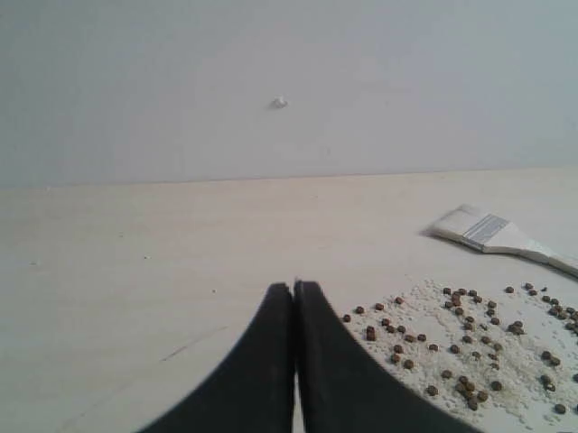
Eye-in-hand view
The extra depth of pixel (484, 47) over the beans @ (467, 340) is 28.5 cm.
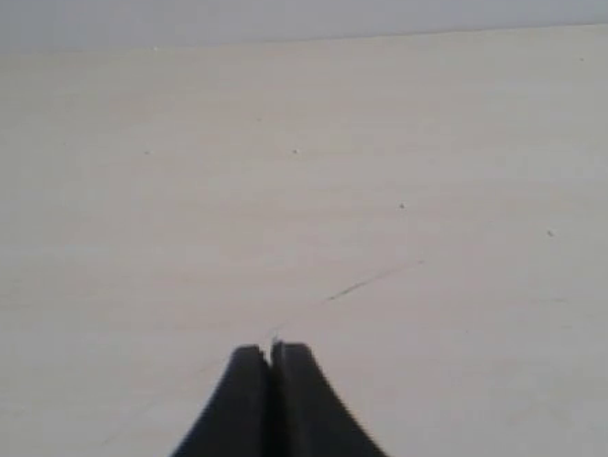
The extra depth of pixel (536, 49) over the thin dark scratch @ (370, 282) is 22.6 cm.
